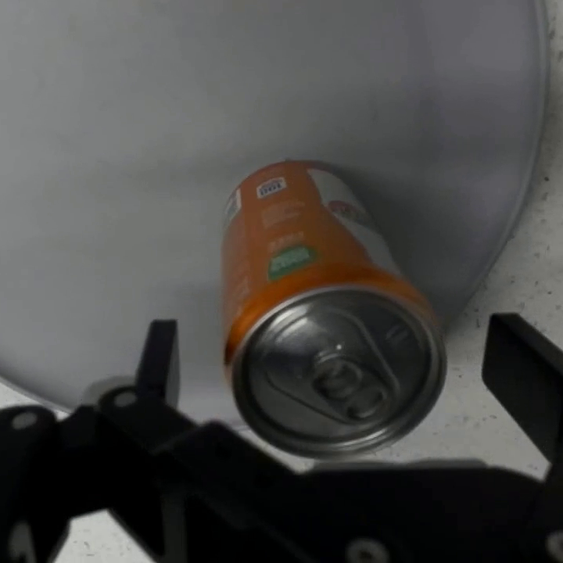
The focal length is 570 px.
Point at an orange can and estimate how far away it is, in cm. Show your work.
Pixel: (332, 349)
Opposite edges: (226, 337), (404, 280)
Apparent size = sqrt((404 - 226)^2 + (337 - 280)^2) = 187 px
Actual size ≈ 4.6 cm
Depth = focal length * actual size / apparent size = 570 * 4.6 / 187 = 14.0 cm
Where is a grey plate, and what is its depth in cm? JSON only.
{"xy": [48, 130], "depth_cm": 22.1}
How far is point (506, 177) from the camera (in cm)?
22.0
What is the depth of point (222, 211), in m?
0.234
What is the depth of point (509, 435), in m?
0.286
